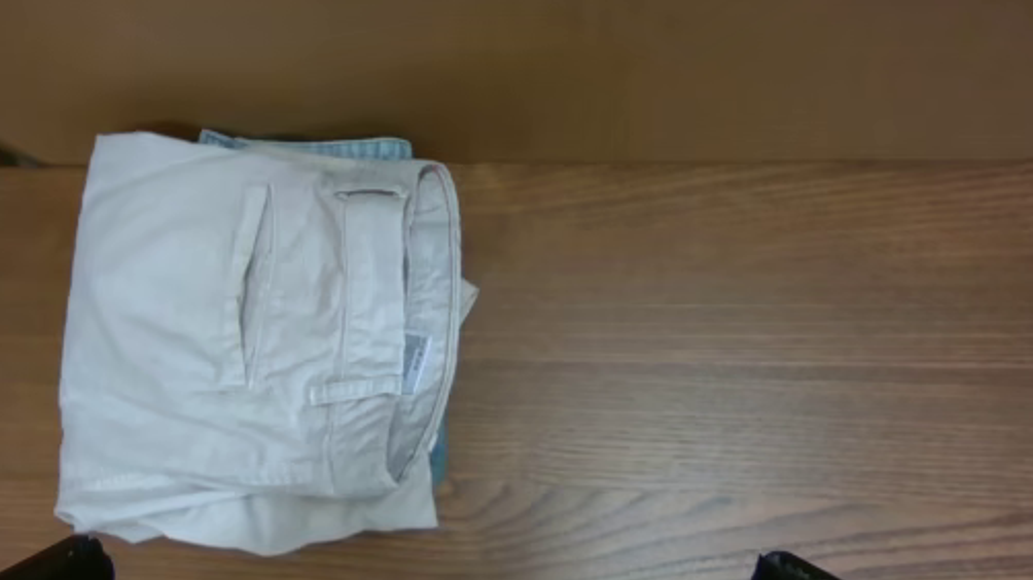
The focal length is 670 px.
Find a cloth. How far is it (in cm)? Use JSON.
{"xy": [264, 274], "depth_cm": 43.6}
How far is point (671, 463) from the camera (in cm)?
45.7
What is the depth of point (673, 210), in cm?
51.3
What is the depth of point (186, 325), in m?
0.424
